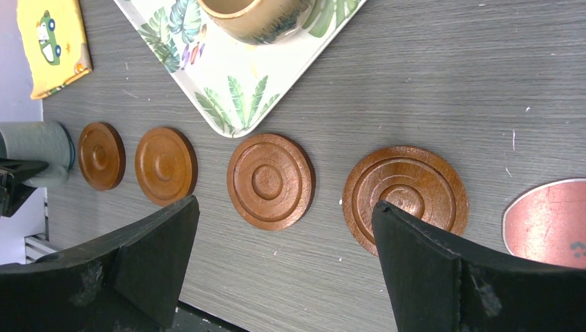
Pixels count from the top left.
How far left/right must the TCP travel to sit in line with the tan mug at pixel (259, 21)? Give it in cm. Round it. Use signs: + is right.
-2
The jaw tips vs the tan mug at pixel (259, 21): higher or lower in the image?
lower
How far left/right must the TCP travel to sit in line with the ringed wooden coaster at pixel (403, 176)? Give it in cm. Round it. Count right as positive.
+11
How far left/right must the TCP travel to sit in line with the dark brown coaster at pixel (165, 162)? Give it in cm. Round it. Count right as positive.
-17
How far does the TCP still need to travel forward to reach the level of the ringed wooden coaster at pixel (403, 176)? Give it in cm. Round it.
9
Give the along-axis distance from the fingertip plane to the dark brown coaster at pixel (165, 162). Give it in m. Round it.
0.19
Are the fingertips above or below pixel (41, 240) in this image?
above
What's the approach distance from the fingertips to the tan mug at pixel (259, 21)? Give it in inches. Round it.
6
